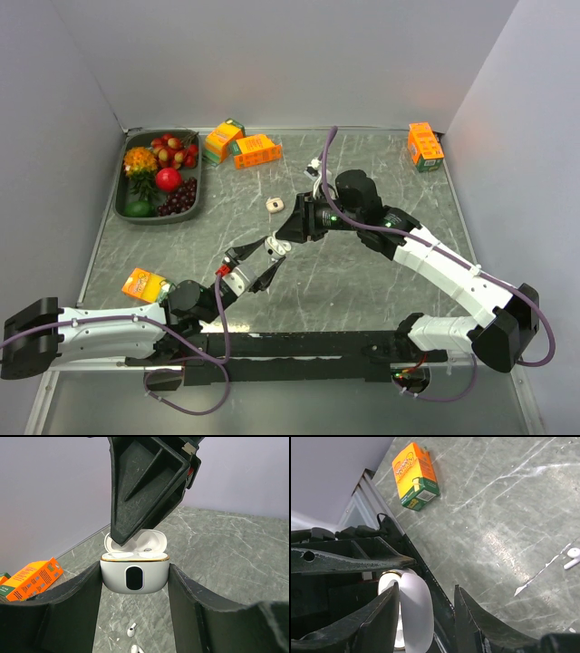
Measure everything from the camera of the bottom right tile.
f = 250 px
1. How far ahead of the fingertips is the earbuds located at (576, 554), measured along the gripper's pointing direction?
12.7 centimeters.
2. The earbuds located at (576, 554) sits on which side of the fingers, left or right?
Right.
